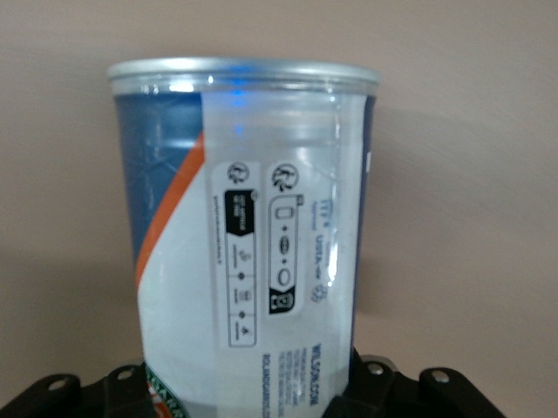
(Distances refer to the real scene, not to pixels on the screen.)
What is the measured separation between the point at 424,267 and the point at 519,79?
96mm

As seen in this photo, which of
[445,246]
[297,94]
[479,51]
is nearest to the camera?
[297,94]

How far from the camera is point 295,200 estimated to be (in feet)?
0.284

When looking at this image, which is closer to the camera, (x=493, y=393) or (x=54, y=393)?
(x=54, y=393)

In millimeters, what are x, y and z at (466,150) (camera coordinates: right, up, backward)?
(87, 28, -156)

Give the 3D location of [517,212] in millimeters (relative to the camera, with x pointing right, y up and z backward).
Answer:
(114, -1, -161)

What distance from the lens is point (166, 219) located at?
0.285 feet

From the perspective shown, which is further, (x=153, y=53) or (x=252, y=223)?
(x=153, y=53)

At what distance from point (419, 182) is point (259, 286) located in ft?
0.358

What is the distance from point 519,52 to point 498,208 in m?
0.069

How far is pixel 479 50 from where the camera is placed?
14.5 centimetres

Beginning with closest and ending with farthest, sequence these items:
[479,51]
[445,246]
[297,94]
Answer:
1. [297,94]
2. [479,51]
3. [445,246]

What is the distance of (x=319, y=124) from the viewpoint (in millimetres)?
86

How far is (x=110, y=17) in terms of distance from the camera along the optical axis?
15.9cm

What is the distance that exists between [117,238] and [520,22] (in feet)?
0.725

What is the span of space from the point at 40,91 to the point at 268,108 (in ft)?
0.513

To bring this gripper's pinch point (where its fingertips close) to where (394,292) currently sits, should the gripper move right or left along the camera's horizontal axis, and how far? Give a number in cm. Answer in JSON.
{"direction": "right", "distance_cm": 7.1}

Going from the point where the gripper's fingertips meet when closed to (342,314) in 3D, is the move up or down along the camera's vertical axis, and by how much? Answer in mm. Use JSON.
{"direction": "up", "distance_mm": 28}

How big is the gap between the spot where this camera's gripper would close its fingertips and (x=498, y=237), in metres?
0.127

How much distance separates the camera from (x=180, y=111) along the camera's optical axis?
0.080 metres

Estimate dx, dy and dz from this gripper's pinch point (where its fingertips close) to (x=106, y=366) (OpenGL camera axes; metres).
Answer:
(-0.102, -0.041, -0.052)

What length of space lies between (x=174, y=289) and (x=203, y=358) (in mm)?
21

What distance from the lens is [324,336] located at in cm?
9.9

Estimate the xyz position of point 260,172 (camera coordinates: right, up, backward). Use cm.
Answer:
(-0.5, 0.9, -8.3)

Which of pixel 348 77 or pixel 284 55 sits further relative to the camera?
pixel 284 55

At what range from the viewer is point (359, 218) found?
11.3 centimetres

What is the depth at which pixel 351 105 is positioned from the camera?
93mm
